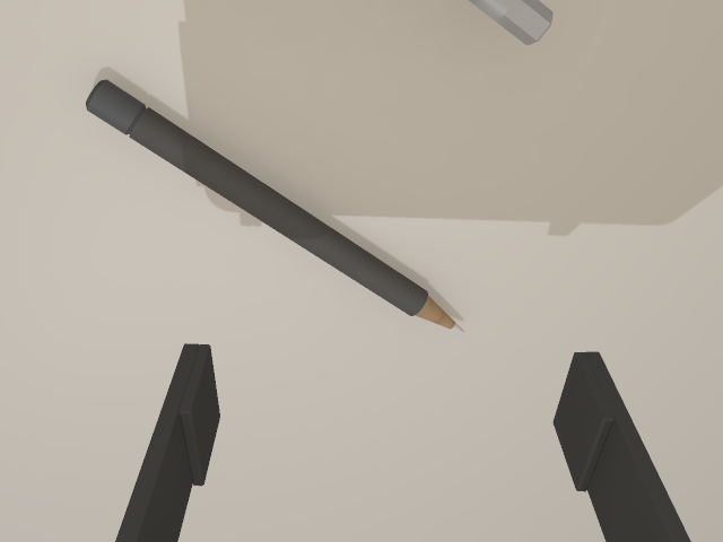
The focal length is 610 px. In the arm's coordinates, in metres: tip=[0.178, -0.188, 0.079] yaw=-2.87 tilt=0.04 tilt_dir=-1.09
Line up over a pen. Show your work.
Pen: pixel (260, 201)
Where the gripper would land: (382, 250)
Offset right in the picture: about -0.033 m
Offset up in the picture: about 0.019 m
Picture right, in the arm's axes = (cos(yaw), sin(yaw)) = (cos(-2.87), sin(-2.87)) = (-0.963, -0.268)
Picture up, in the arm's axes = (-sin(yaw), cos(yaw)) = (0.268, -0.963)
Move = offset right * picture right + offset up * picture up = -0.033 * (-0.963, -0.268) + 0.019 * (0.268, -0.963) = (0.037, -0.009) m
Target = tip + move = (0.178, -0.188) + (0.037, -0.009) = (0.215, -0.197) m
Distance to move = sqrt(0.037^2 + (-0.009)^2) = 0.038 m
Lined up to begin with (within 0.02 m)? 0.038 >= 0.02, so no
